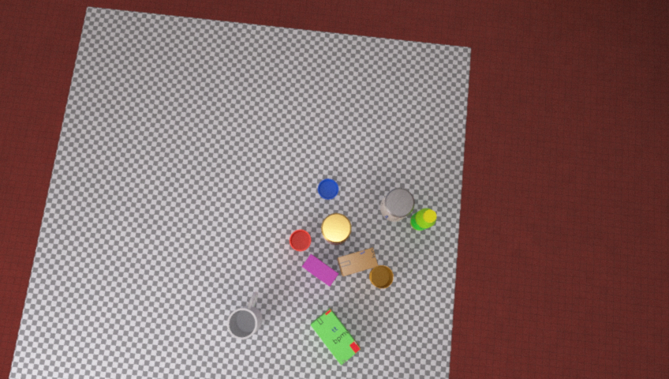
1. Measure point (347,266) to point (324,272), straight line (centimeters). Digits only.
8.0
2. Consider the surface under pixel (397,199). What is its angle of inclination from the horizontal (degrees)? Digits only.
0
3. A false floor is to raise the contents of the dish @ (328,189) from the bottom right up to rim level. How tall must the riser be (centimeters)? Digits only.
0.9
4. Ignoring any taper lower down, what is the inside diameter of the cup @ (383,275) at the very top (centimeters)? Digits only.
5.4
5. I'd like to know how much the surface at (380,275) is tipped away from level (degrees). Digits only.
0
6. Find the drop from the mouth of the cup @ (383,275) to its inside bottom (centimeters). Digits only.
6.6
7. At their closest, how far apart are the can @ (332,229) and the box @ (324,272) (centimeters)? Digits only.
4.8
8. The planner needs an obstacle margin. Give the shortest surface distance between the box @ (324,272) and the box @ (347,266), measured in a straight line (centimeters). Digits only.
0.7
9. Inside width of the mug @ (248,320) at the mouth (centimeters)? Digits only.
6.3
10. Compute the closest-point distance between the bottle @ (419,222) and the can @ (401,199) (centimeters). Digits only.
1.4
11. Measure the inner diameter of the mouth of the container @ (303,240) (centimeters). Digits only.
4.9
